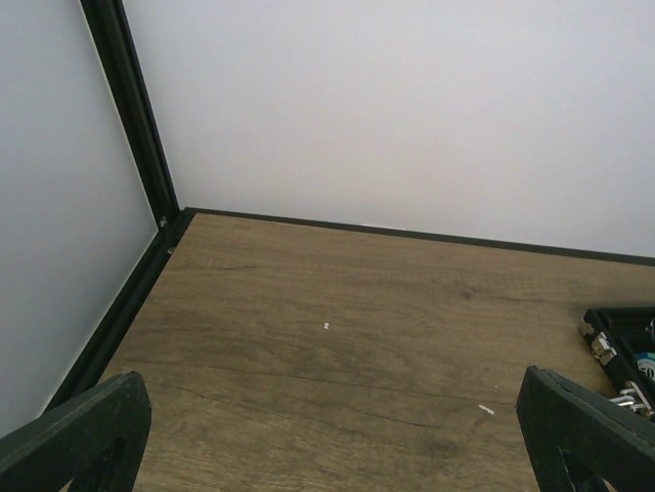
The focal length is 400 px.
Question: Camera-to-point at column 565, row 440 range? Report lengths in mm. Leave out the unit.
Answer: 77

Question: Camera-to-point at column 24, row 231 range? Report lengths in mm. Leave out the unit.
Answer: 373

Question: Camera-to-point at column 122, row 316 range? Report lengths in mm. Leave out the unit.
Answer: 481

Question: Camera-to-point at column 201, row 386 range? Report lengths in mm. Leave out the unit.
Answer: 392

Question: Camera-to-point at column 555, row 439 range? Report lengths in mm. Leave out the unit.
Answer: 81

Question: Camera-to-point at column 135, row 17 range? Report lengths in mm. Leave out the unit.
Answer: 438

